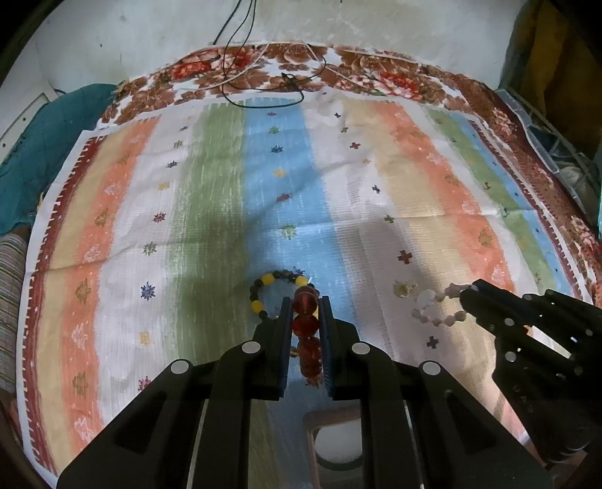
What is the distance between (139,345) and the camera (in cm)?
19.9

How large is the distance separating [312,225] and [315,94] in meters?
0.405

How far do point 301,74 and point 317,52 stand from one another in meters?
0.145

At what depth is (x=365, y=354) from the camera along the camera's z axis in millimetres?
70

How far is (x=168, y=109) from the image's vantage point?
439 millimetres

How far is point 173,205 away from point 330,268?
244mm

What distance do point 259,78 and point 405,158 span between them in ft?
1.533

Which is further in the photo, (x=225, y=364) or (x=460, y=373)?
(x=460, y=373)

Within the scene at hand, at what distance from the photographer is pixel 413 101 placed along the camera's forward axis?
54.8 centimetres

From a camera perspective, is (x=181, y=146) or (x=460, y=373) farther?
(x=181, y=146)

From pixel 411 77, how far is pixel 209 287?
2.881ft

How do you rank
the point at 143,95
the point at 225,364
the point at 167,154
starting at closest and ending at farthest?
the point at 225,364 → the point at 167,154 → the point at 143,95

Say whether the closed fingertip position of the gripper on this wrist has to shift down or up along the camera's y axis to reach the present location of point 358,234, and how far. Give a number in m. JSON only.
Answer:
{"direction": "up", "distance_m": 0.053}

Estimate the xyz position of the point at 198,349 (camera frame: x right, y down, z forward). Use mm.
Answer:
(-114, 107, 210)

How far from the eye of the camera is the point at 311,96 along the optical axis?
1.597 ft

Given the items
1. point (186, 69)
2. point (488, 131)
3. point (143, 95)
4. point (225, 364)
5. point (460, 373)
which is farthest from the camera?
point (488, 131)

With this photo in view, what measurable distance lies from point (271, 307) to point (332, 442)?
163 millimetres

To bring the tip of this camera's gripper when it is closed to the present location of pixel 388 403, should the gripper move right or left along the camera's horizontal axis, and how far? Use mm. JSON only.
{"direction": "right", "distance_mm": 22}

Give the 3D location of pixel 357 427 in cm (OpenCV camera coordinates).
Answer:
(5.4, 18.4, 18.0)

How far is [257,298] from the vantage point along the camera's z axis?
247 millimetres

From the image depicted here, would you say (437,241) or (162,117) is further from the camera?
(162,117)

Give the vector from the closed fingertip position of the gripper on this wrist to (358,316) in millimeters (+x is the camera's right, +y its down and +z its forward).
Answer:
(59, 41, 113)

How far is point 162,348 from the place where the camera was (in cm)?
20.3

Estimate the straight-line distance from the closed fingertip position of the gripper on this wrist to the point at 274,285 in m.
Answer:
0.131

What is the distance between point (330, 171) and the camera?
13.67 inches

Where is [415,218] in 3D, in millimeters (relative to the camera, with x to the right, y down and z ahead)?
(164, -45, 316)

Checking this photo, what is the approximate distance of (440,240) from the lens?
0.302m
